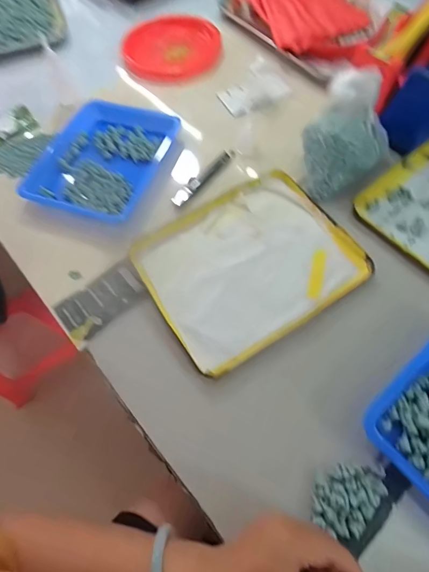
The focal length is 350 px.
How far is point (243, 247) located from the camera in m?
0.442

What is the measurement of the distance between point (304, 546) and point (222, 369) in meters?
0.160

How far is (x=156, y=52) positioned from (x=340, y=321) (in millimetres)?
577

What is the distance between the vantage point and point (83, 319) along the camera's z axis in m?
0.412

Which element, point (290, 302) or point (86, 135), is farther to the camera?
point (86, 135)

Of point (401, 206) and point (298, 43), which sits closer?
point (401, 206)

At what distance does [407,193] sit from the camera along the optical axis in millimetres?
469

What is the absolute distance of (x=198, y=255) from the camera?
43.6cm

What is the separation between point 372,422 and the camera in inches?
12.73

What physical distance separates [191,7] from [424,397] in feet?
2.934

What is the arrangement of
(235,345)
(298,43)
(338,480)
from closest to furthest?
(338,480) → (235,345) → (298,43)

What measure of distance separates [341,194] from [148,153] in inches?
11.32

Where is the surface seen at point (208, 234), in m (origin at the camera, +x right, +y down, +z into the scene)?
(-0.008, -0.067, 0.448)

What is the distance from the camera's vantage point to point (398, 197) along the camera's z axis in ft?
1.526

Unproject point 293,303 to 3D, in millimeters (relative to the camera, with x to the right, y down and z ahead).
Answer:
(92, 20, 405)

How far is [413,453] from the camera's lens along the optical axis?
32.1 centimetres

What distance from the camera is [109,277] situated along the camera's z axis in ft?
1.429

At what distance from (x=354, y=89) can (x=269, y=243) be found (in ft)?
0.720

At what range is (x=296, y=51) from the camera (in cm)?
60.8

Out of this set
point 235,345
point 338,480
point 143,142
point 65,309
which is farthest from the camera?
point 143,142

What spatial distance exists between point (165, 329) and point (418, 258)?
1.044 ft

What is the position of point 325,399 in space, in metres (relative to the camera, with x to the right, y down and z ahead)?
(0.112, 0.115, 0.349)

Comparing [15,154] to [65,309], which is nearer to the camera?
[65,309]
